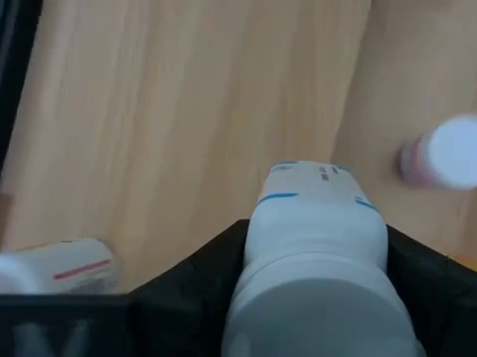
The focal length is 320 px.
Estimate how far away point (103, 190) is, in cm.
22.5
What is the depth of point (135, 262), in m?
0.22
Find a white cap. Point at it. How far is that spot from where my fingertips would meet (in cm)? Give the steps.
Where the fingertips would meet: at (311, 237), depth ≈ 11.0 cm
White cap: at (465, 143), depth ≈ 17.0 cm
Forward = object depth - fingertip depth = 17.0 - 11.0 = 6.0 cm
Right of the fingertips ≈ 8.8 cm
Down from the fingertips ≈ -3.9 cm
Straight-line distance = √(forward² + right² + down²) = √(6.0² + 8.8² + (-3.9)²) = 11.3 cm
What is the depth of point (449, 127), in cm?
17.1
